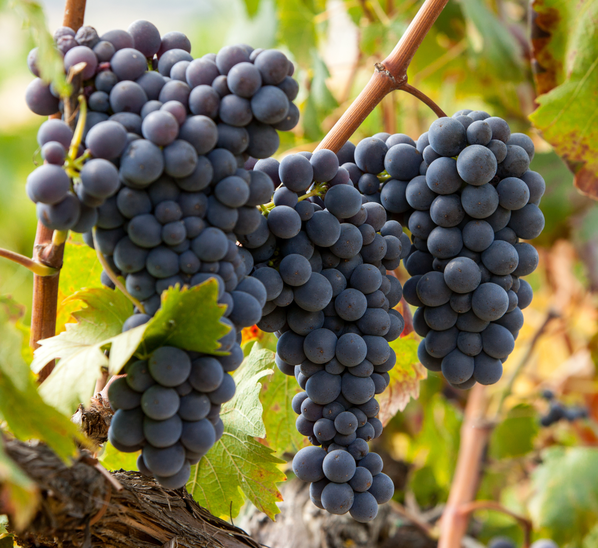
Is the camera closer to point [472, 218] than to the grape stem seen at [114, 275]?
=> no
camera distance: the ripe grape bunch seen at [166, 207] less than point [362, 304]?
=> yes
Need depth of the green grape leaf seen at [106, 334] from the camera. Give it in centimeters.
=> 33.5 cm
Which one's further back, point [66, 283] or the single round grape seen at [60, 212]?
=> point [66, 283]
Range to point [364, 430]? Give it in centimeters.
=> 35.6 cm
